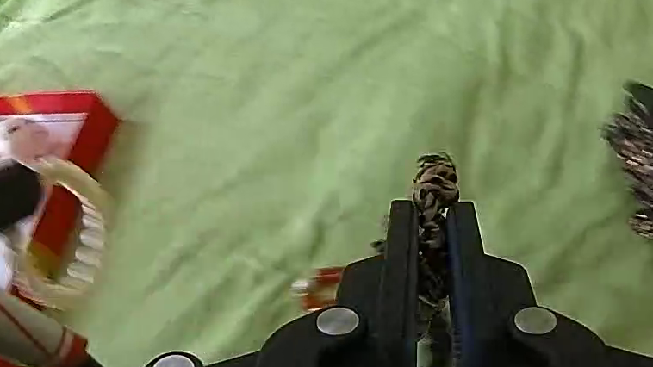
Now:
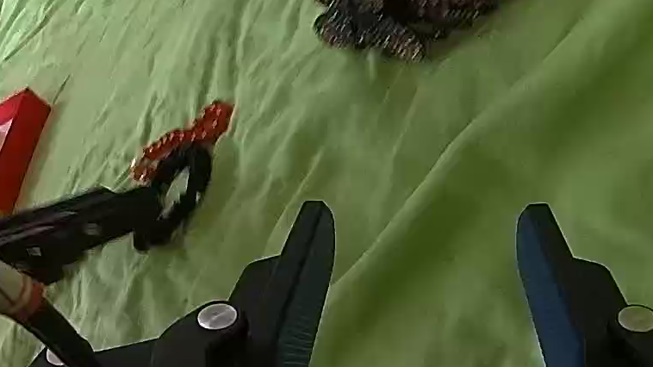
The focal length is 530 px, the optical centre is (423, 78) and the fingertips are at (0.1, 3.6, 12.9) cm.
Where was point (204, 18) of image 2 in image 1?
[416, 112]
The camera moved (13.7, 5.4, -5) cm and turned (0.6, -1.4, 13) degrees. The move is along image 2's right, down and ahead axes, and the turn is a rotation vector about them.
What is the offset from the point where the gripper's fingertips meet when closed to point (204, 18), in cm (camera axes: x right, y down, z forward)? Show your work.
In image 1: (416, 112)
Lens distortion: noticeable, but triangulation still works here
Without the rotation = (416, 112) rotated by (-0.6, 1.4, -13) degrees = (437, 117)
Shift in x = 437 - 204 = 233 px
Pixels from centre = 437 - 423 = 14 px
Depth = (focal length × move right - pixels from centre × move ahead) / shift = (530 × 13.7 - 14 × (-5)) / 233 = (7261 - (-70)) / 233 = 7331 / 233 = 31.5 cm
Right of the camera ≈ -13.9 cm
Down from the camera ≈ -3.8 cm
From the fingertips = (right, down, depth) - fingertips = (-13.9, -3.8, 31.5) - (0.1, 3.6, 12.9) = (-14.0, -7.4, 18.6) cm
Would closing now pinch that exact spot? no
